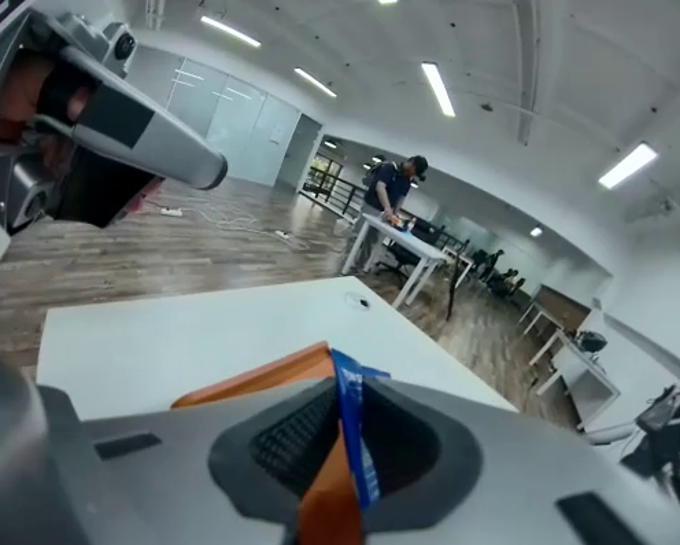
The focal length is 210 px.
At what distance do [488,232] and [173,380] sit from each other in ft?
20.571

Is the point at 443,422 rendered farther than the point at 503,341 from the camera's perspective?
No

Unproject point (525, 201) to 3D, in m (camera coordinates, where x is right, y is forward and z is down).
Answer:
(3.327, 2.834, -1.309)

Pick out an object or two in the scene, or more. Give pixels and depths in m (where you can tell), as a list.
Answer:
- tray [251, 385]: 0.129 m
- packet [353, 434]

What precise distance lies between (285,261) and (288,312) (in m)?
1.904

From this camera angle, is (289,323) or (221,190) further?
(221,190)

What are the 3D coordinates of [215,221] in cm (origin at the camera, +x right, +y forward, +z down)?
(-147.3, 223.9, -60.2)

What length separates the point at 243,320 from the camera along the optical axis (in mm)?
275

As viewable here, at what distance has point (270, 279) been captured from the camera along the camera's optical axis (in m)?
1.770

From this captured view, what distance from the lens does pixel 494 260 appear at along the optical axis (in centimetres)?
474.2

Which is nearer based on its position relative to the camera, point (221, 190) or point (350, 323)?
point (350, 323)

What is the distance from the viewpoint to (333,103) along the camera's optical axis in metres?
5.148

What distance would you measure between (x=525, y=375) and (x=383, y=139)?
5.409m

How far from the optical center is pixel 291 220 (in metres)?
3.480

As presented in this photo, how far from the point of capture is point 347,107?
490.8 centimetres

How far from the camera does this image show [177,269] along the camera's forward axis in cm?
132.2

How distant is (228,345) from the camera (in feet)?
0.756

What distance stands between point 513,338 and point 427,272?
2603mm
